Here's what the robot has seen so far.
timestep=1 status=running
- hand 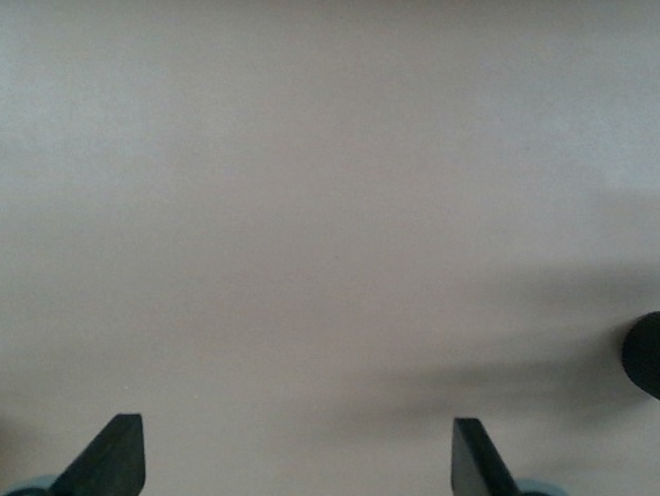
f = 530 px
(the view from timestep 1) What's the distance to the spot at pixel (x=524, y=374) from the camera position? 588 mm.
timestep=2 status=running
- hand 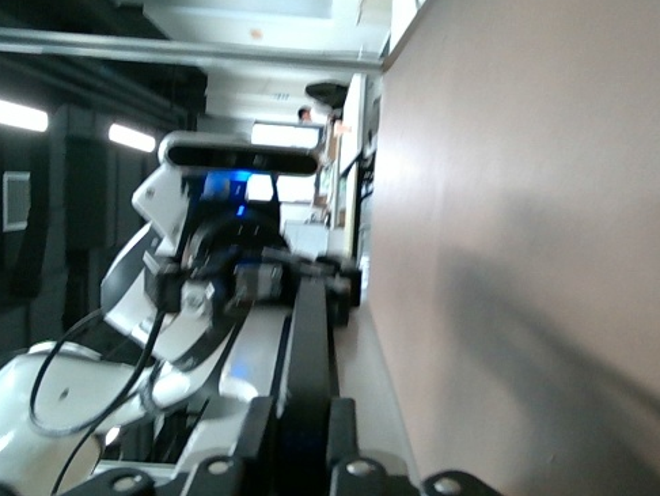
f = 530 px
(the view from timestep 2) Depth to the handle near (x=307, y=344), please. 180 mm.
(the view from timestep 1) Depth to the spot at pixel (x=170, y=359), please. 574 mm.
